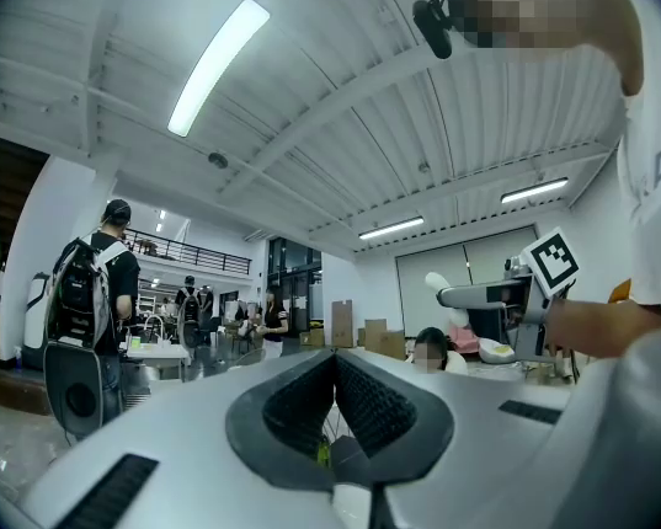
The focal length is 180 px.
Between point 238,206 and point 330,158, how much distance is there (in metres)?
1.517

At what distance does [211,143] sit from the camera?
1555 mm

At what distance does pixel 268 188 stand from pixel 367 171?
1.369 meters

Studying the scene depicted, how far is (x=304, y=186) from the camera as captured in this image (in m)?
2.424

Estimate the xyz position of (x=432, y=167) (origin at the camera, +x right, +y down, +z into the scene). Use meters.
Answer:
(1.299, -1.221, 2.024)

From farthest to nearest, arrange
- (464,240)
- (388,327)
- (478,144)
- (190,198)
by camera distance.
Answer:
(388,327) → (464,240) → (190,198) → (478,144)

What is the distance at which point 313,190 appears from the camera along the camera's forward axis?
2522 mm

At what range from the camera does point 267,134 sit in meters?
1.570

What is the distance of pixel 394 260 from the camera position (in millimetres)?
4596

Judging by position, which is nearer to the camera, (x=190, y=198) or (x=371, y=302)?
(x=190, y=198)

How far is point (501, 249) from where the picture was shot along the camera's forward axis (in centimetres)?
323.2

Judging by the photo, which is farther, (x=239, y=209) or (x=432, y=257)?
(x=432, y=257)

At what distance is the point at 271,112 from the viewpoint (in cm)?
133.3

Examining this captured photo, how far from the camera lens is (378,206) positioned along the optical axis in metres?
2.933

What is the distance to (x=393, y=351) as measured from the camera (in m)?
3.822

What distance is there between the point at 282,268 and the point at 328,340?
9.510ft

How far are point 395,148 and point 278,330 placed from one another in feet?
8.192

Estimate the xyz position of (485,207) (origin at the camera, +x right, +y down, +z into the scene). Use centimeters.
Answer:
(297.3, -107.7, 287.2)

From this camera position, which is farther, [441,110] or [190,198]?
[190,198]

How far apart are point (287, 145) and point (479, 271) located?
4.342 metres

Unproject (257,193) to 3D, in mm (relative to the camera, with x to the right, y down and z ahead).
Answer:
(-1067, -1036, 2528)

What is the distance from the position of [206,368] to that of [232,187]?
273.5 centimetres

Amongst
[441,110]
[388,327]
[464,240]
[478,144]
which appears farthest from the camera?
[388,327]
